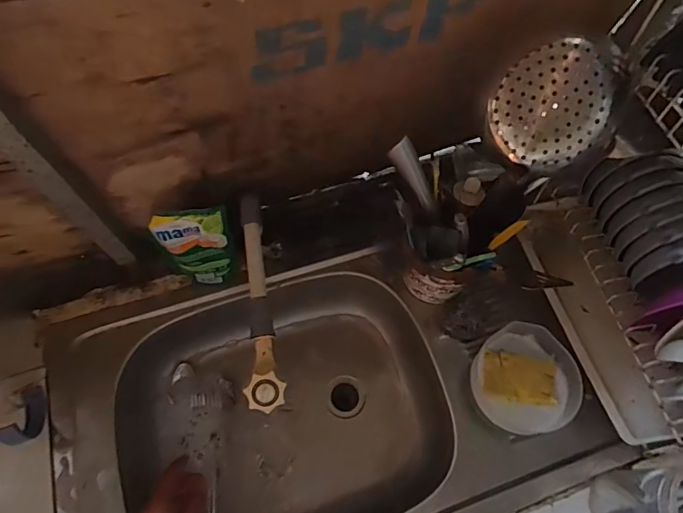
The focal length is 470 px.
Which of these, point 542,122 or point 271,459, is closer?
point 542,122

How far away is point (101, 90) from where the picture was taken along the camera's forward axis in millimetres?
463

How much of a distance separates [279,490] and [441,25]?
701 millimetres

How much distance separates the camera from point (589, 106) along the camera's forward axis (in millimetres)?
512

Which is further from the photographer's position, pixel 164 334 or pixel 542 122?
pixel 164 334

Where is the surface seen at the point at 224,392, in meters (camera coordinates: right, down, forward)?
(-0.196, 0.228, 0.782)

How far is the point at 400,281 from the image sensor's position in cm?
77.5

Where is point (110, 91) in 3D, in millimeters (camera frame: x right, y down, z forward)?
(-233, -166, 469)

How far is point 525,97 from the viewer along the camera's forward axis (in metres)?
0.52

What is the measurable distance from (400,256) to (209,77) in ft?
1.45

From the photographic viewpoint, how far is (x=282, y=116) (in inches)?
23.71

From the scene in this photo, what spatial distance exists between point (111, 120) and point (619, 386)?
0.76 meters

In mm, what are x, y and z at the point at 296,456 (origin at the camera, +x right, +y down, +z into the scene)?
(-73, 324, 754)

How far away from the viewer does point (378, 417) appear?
0.78m

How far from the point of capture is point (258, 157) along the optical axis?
664 mm

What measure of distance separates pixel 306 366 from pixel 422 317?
224 millimetres

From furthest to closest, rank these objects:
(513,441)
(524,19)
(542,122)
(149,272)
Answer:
(149,272) > (513,441) > (524,19) > (542,122)

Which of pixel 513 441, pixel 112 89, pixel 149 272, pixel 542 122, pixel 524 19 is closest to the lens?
pixel 112 89

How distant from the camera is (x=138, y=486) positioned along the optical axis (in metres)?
0.71

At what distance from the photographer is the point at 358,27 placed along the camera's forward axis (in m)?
0.51

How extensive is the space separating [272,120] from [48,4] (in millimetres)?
274

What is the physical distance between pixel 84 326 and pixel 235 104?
442 mm

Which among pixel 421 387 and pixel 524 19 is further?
pixel 421 387
